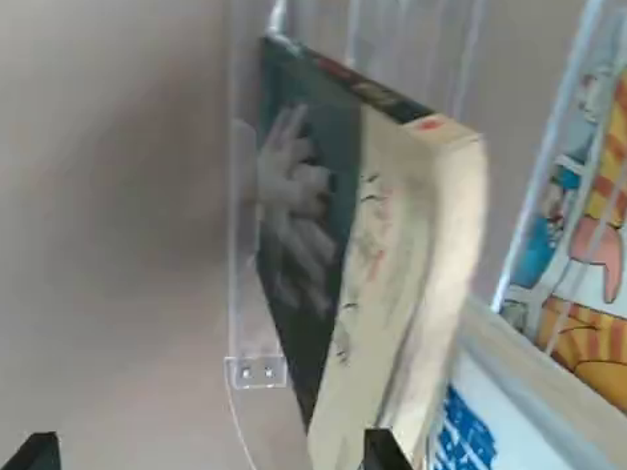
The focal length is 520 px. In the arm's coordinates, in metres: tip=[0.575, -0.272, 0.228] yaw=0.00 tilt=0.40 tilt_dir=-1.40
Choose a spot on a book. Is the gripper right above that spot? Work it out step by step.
Book: pixel (372, 180)
Where the gripper would land: (207, 172)
Error right in the picture ~ 0.053 m
Error up in the picture ~ 0.062 m
Picture right, in the arm's axes = (cos(yaw), sin(yaw)) = (cos(0.00), sin(0.00)) = (1.000, 0.000)
Picture up, in the arm's axes = (-sin(yaw), cos(yaw)) = (0.000, 1.000)
Move = error right * picture right + error up * picture up = 0.053 * (1.000, 0.000) + 0.062 * (0.000, 1.000) = (0.053, 0.062) m
Target = tip + move = (0.575, -0.272) + (0.053, 0.062) = (0.628, -0.210) m
Distance to move = sqrt(0.053**2 + 0.062**2) = 0.082 m
Lined up (within 0.02 m)? 0.082 >= 0.02, so no
